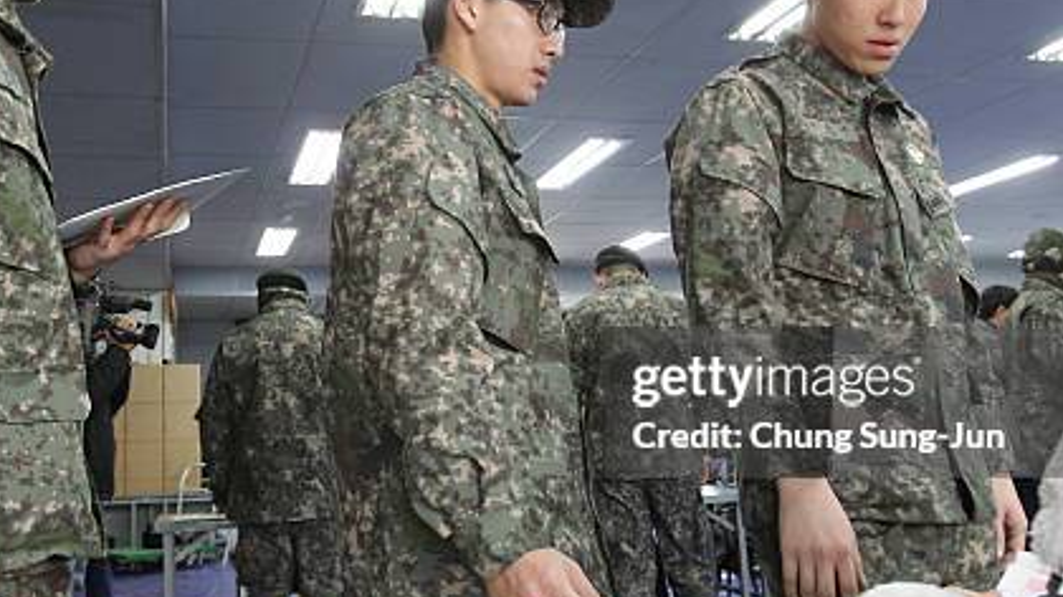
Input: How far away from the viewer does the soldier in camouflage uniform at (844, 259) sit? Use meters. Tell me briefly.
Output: That's 1.63 m.
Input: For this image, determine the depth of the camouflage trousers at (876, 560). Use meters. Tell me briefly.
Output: I'd estimate 1.52 m.
